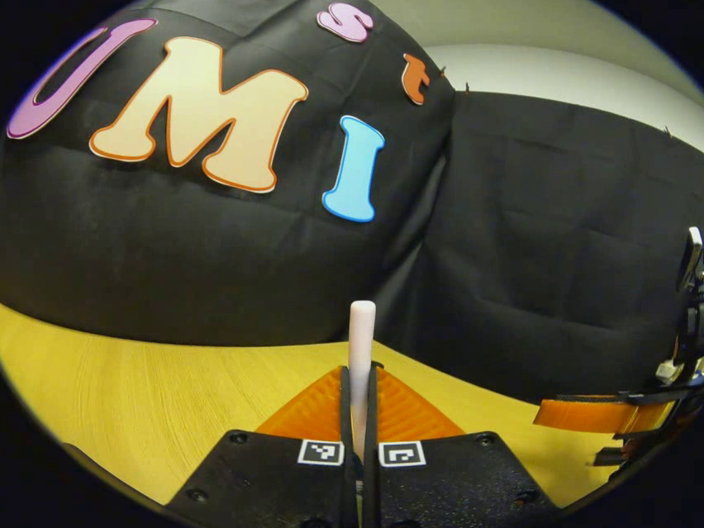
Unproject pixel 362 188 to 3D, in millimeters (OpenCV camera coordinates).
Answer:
(25, -218, 651)

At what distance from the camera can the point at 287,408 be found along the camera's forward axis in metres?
0.09

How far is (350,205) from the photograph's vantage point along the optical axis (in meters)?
0.64

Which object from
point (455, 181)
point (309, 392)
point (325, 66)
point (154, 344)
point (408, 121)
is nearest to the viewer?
point (309, 392)

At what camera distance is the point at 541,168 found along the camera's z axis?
2.286 ft

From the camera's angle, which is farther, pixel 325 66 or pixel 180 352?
pixel 325 66

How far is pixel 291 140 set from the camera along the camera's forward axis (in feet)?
1.59

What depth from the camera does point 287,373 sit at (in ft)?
1.41

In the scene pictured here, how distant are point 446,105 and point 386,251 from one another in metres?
0.73

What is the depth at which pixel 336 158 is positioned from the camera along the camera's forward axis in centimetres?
58.0

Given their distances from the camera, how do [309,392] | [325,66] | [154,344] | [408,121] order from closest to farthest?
[309,392], [154,344], [325,66], [408,121]

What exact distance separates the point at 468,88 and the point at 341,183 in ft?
2.97

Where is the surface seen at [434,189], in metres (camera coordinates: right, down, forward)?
(0.288, -0.299, 0.868)

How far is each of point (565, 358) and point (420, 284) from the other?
0.59 metres

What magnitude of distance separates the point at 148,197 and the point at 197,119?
0.17 m

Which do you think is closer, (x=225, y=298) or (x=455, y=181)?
(x=225, y=298)

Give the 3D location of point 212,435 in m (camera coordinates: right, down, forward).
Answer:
(-0.160, 0.219, 0.206)

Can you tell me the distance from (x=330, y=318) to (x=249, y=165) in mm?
460

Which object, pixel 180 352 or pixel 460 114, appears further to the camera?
pixel 460 114

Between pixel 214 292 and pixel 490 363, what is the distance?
828 millimetres

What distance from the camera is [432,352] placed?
0.85 metres

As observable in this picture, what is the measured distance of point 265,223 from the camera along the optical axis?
497 millimetres

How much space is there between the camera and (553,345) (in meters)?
0.62
